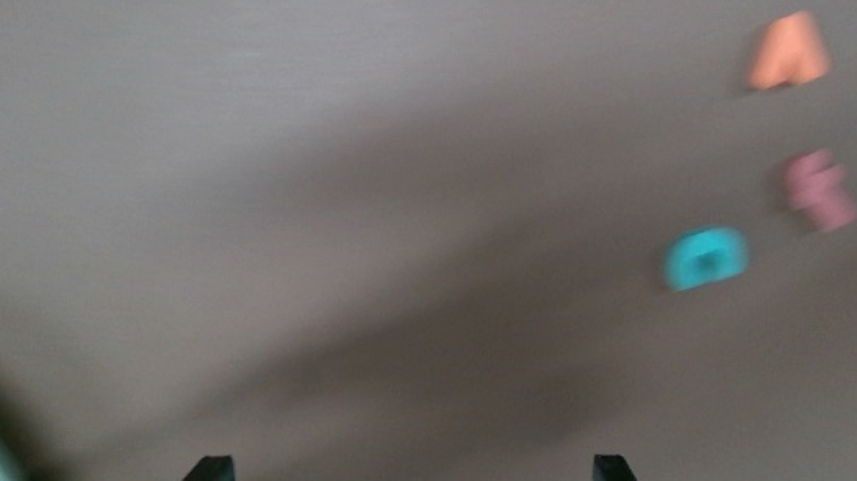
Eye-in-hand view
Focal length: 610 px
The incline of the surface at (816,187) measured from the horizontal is 1 deg.
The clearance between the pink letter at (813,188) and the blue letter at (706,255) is 20 mm.
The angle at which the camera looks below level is 77 deg.
